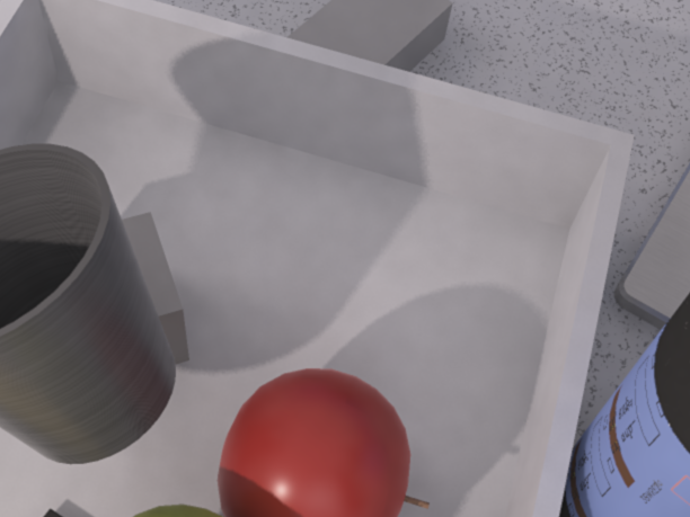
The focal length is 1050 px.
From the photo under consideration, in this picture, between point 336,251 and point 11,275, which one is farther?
point 336,251

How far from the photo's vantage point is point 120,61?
531mm

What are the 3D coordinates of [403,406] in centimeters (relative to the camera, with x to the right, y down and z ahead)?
(2.7, 6.8, 48.1)

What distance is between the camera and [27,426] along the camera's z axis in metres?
0.36

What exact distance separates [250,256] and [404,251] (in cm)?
7.6

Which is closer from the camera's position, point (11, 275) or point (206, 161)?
point (11, 275)

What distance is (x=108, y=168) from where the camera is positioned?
536 millimetres

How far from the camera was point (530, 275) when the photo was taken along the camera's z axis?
52.2 centimetres

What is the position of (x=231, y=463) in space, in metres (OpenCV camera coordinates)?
(-0.043, 0.078, 0.397)

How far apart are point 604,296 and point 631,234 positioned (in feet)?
0.14

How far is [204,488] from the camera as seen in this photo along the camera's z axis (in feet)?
1.49

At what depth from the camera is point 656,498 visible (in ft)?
1.16

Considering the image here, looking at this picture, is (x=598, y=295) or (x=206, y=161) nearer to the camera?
(x=598, y=295)

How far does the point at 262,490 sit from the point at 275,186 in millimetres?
196

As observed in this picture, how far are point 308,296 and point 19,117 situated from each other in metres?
0.17

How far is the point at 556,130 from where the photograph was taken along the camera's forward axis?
0.48 meters

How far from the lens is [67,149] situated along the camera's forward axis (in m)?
0.36

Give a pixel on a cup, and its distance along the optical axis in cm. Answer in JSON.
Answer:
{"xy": [86, 331], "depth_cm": 33.4}
